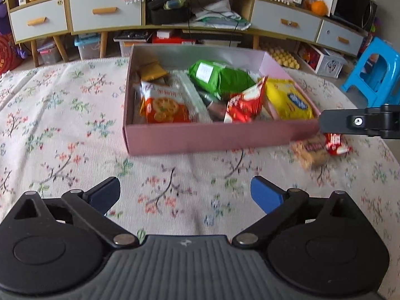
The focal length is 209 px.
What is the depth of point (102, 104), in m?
0.275
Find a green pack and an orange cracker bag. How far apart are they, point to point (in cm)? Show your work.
Green pack: at (220, 77), depth ≈ 24.0 cm
Orange cracker bag: at (163, 108), depth ≈ 20.9 cm
Difference in the image plane ≈ 7.6 cm
Depth difference = 24.0 − 20.9 = 3.1 cm
Distance = √(difference in the image plane² + depth difference²) = √(7.6² + 3.1²) = 8.2 cm
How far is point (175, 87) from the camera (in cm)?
26.2
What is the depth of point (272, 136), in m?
0.233
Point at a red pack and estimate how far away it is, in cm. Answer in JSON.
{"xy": [245, 106], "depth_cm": 20.1}
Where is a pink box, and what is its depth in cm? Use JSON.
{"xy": [214, 137], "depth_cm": 21.6}
